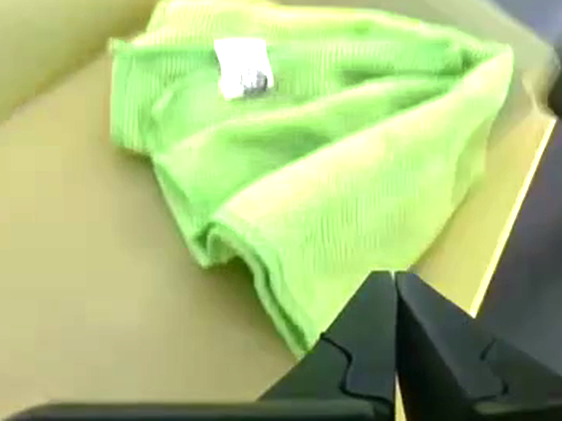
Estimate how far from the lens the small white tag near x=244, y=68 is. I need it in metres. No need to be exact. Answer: 0.23
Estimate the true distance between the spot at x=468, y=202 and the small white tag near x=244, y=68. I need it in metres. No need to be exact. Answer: 0.11
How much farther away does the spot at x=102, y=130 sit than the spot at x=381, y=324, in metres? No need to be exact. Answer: 0.16
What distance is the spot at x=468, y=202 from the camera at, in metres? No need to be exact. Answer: 0.22
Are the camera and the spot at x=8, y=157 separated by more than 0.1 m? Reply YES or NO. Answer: YES.
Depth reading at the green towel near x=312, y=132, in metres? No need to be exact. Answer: 0.21
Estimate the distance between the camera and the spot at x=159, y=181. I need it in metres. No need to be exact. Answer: 0.22
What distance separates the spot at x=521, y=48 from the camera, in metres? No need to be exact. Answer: 0.23
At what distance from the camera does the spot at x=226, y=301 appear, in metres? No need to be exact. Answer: 0.21
